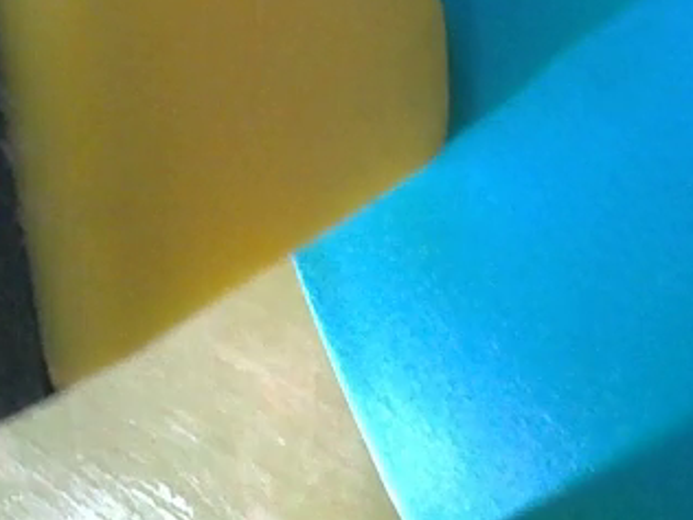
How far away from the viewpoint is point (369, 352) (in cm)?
8.8

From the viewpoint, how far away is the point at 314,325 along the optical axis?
9.3 cm

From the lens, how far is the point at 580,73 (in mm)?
69

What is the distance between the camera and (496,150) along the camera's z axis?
0.075 metres

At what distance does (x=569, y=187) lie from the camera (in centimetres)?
7.2

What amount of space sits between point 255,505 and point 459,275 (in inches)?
1.73

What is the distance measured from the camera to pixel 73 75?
0.046 metres

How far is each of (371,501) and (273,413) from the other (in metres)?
0.016

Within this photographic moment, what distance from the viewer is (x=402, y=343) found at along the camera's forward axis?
3.37 inches

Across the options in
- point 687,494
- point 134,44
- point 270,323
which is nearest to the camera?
point 134,44

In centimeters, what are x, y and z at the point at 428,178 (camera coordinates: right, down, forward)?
(0.8, -0.7, 8.0)

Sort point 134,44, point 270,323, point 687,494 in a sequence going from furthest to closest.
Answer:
point 270,323 > point 687,494 > point 134,44

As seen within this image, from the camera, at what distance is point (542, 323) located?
76mm

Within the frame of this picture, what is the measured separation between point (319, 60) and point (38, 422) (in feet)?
0.306

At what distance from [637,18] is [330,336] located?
4.4 centimetres

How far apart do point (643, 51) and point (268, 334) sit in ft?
0.168

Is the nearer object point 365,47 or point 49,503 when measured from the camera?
point 365,47

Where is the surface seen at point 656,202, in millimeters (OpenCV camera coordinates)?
(25, -5, 68)

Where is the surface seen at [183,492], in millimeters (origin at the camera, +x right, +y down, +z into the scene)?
(-22, 31, 113)

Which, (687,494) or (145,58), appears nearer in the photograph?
(145,58)

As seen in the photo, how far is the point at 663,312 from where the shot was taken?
0.226ft

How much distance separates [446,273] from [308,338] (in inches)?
0.79

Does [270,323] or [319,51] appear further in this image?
[270,323]
